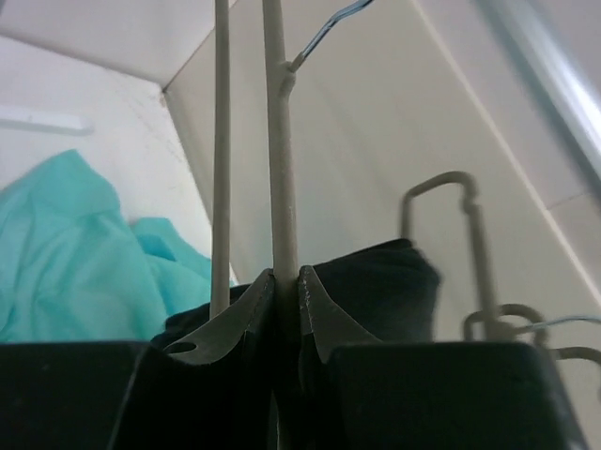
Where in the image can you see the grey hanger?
(279, 142)

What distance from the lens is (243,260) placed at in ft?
2.57

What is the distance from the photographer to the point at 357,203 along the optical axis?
24.71 inches

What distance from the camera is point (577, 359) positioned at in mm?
476

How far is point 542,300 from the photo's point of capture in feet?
1.60

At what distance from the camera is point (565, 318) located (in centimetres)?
47.3

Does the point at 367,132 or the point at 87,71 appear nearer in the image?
the point at 367,132

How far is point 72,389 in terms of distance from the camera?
3.1 centimetres

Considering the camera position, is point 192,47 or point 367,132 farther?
point 192,47

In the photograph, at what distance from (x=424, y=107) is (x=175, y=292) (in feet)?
1.60

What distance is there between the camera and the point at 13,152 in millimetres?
558

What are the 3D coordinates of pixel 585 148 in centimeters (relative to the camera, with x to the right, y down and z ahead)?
(35.8, -10.0, 46.4)

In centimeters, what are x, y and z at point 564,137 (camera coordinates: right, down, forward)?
(33.9, -11.7, 47.4)

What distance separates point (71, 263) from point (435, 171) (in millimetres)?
540

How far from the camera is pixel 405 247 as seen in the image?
28.0 cm

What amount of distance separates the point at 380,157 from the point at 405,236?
0.436ft

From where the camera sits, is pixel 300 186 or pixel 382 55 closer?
pixel 382 55

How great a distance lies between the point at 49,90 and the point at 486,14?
0.72m
